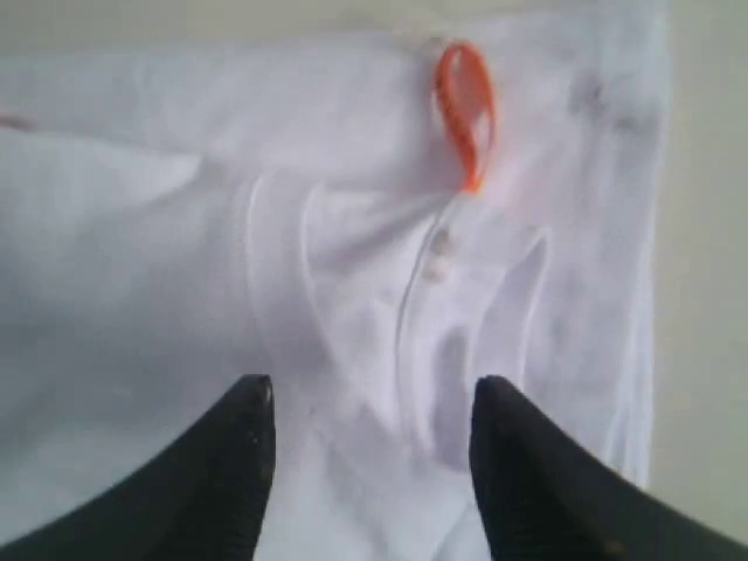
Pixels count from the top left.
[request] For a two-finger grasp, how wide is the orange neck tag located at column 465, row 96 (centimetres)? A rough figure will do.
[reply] About 2 centimetres, judging by the image.
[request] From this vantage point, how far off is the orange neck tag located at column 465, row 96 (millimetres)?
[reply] Estimated at 196 millimetres.
